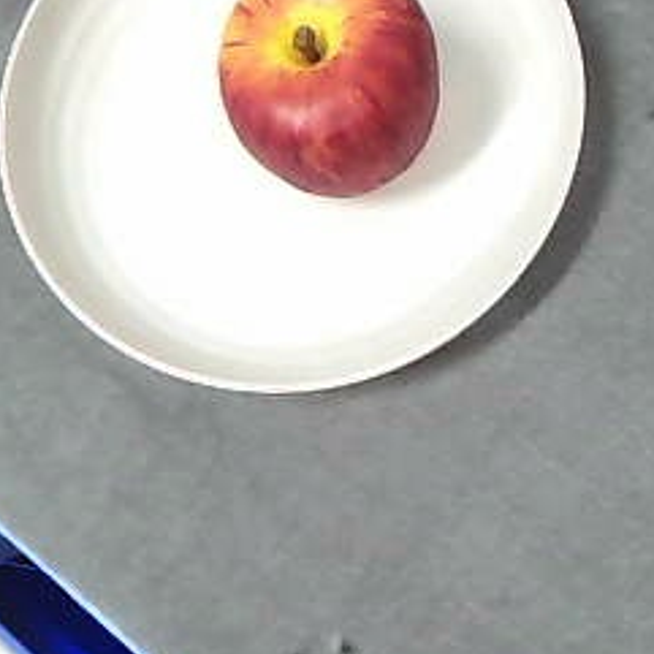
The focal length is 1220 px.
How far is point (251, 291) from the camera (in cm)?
42.2
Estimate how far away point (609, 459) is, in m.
0.403
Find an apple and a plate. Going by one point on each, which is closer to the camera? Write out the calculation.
Apple: at (329, 69), depth ≈ 37.3 cm
Plate: at (226, 275), depth ≈ 42.4 cm
Comparison: 37.3 < 42.4
Closer: apple
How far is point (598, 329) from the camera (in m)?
0.413
